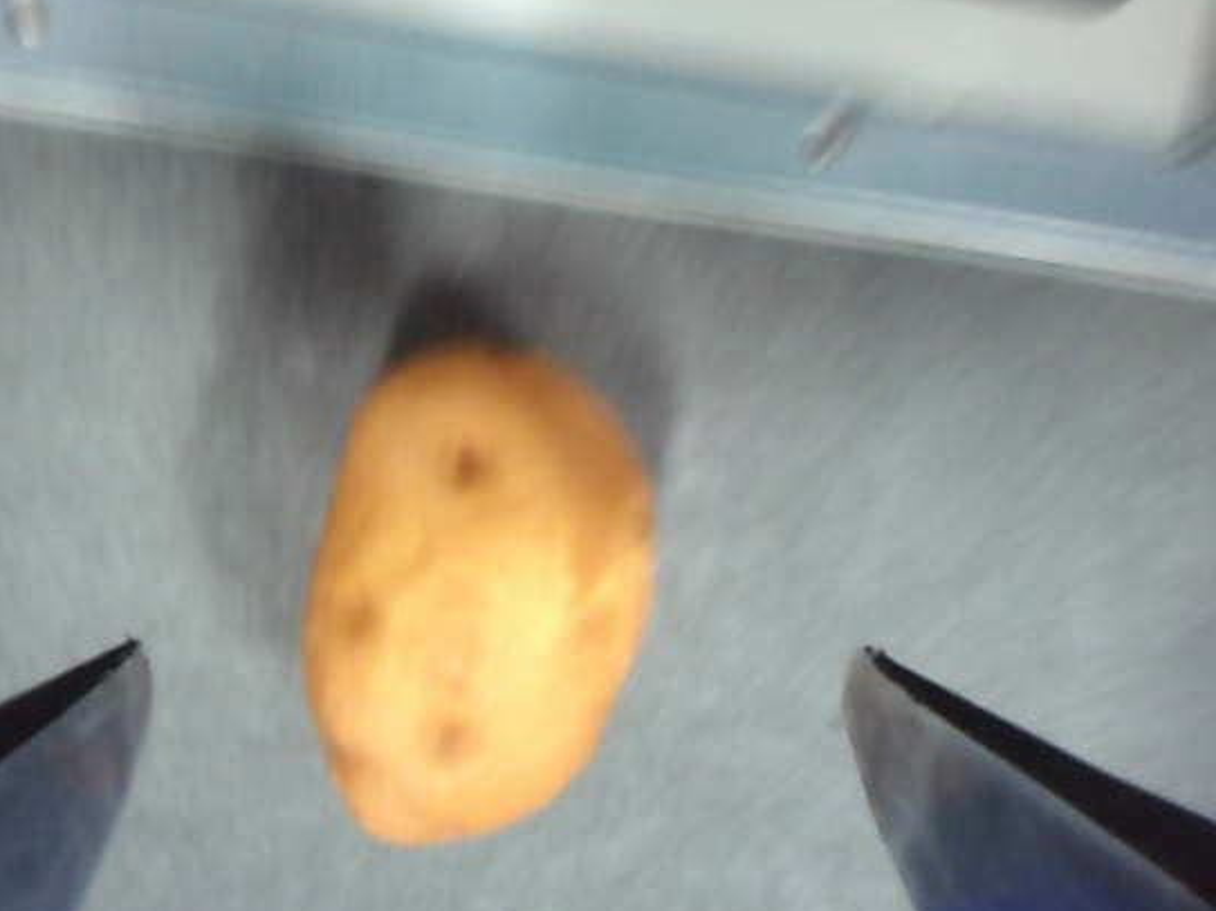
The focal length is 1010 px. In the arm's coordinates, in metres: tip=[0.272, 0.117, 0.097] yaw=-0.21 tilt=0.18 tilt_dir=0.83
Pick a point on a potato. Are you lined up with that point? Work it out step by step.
Potato: pixel (478, 586)
Spot straight below the gripper: (496, 592)
Offset right in the image ≈ -0.003 m
Offset up in the image ≈ 0.000 m
Image right, in the arm's axes = (cos(yaw), sin(yaw)) = (cos(-0.21), sin(-0.21)) = (0.978, -0.208)
Image up, in the arm's axes = (-sin(yaw), cos(yaw)) = (0.208, 0.978)
Move = offset right * image right + offset up * image up = -0.003 * (0.978, -0.208) + 0.000 * (0.208, 0.978) = (-0.003, 0.001) m
New position = tip + move = (0.272, 0.117) + (-0.003, 0.001) = (0.269, 0.118) m
Length of the move = sqrt((-0.003)^2 + 0.001^2) = 0.003 m
Lined up (within 0.02 m)? 0.003 < 0.02, so yes
